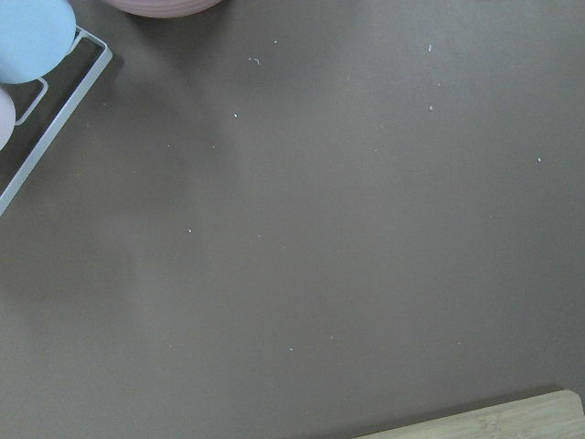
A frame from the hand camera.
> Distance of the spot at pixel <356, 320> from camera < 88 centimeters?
Yep
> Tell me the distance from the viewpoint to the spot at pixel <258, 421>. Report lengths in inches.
Around 14.1 inches
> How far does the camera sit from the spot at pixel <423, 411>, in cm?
Around 37.0 centimeters
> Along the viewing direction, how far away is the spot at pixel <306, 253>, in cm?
Around 37.7 centimeters
